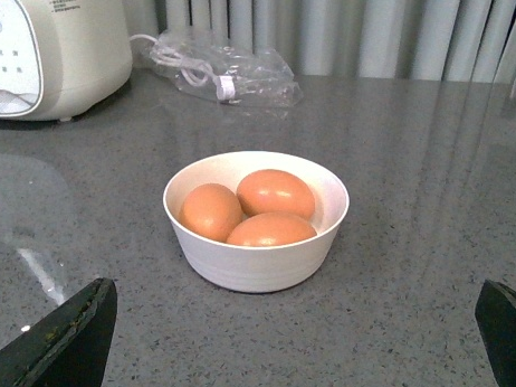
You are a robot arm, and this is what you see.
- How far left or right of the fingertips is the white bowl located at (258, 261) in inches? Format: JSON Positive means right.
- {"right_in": -0.2}
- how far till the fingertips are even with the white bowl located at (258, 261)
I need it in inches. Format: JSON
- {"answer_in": 4.6}
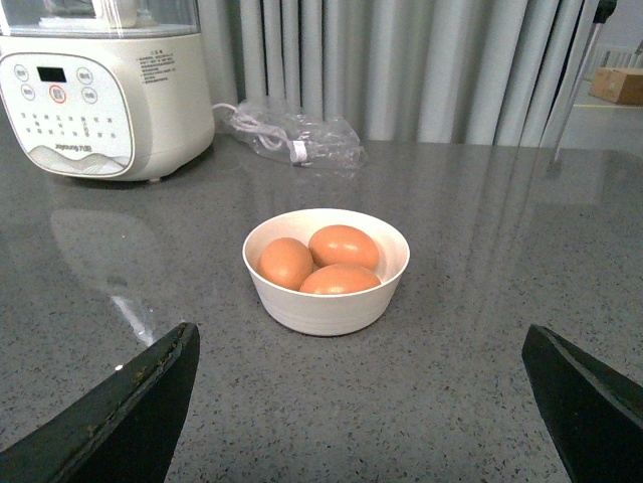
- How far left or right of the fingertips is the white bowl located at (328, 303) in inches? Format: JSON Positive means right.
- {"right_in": -0.2}
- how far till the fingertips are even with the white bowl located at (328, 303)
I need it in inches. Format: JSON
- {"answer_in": 4.6}
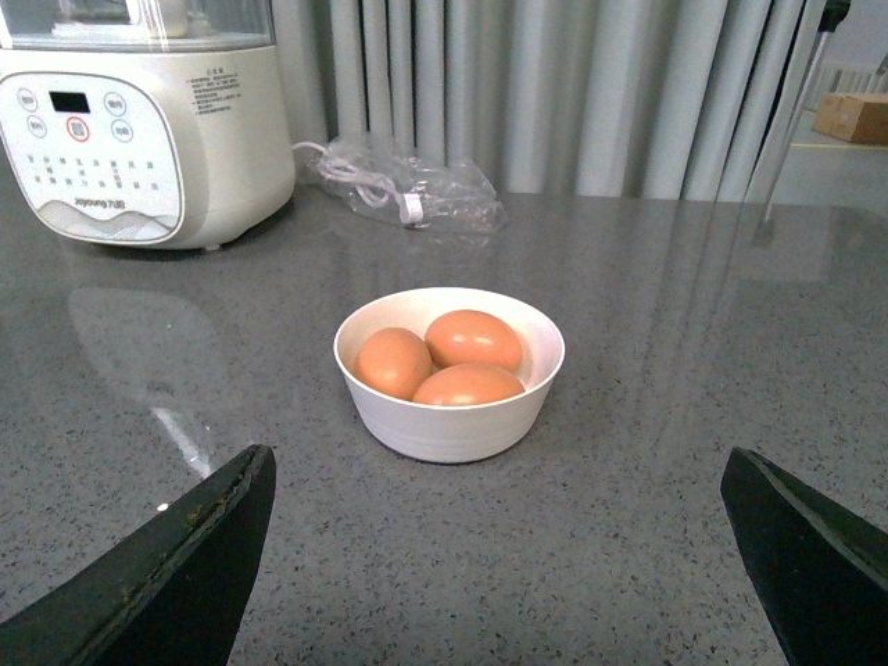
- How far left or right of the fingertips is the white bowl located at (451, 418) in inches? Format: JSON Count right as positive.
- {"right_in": -0.2}
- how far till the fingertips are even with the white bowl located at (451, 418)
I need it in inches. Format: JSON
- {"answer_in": 4.5}
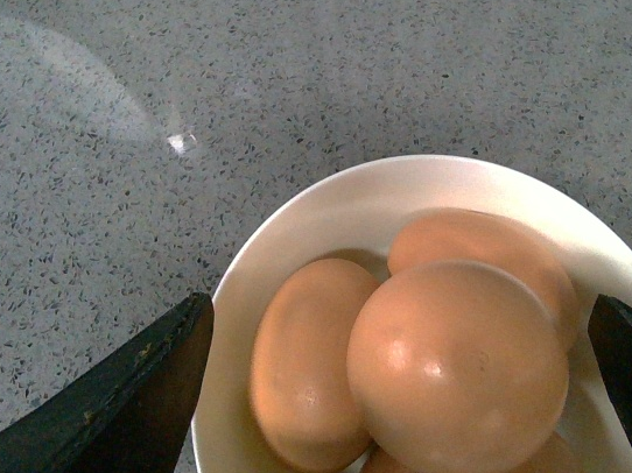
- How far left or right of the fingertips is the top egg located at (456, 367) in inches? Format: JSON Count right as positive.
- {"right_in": 0.3}
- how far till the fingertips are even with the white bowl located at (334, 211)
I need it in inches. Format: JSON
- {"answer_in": 1.6}
